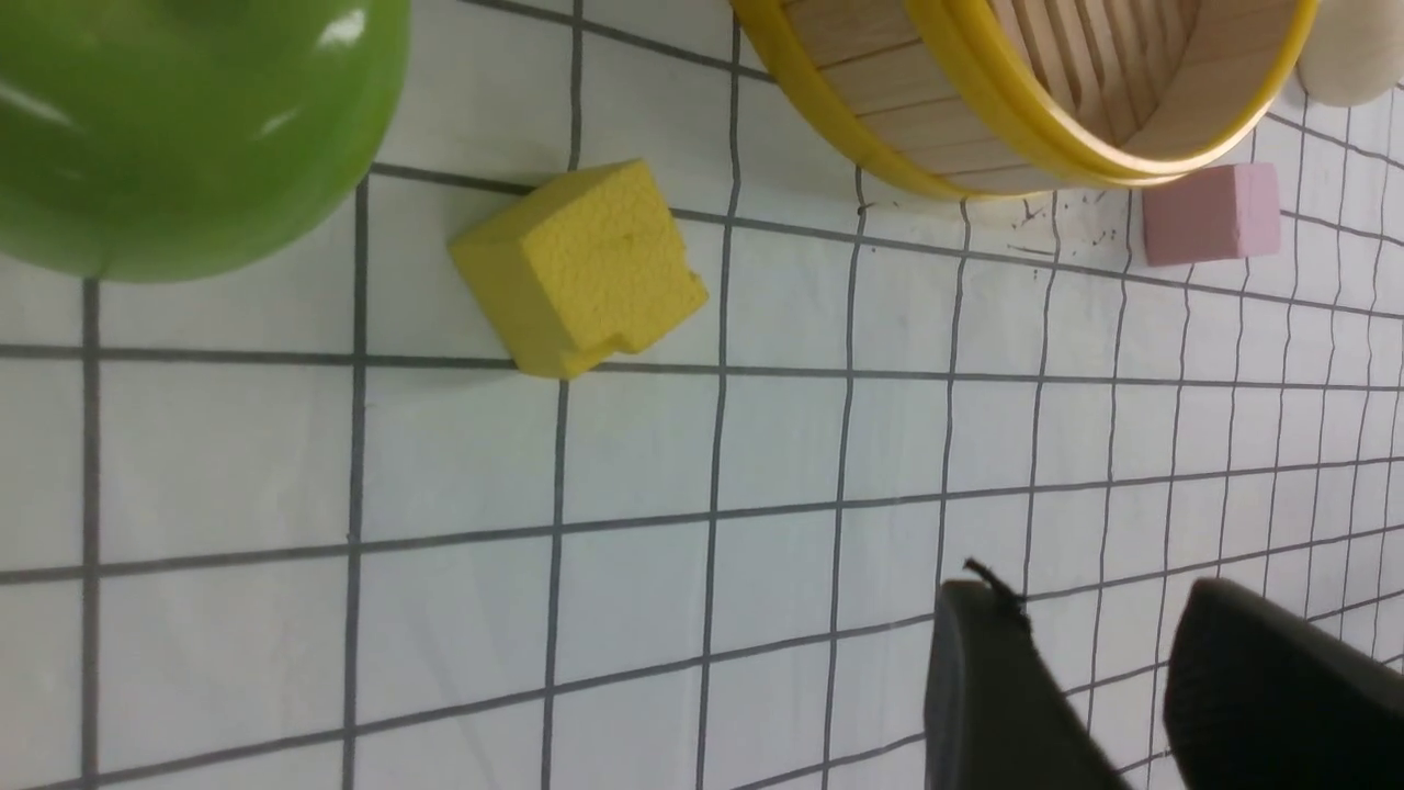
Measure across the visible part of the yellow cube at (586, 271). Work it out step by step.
Real size ≈ 4.6 cm
Edge pixels: (494, 324), (673, 222)
Size in the image = √((673 - 494)² + (324 - 222)²) = 206 px
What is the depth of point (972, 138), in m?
0.258
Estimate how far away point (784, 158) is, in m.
0.273
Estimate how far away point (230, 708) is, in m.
0.198
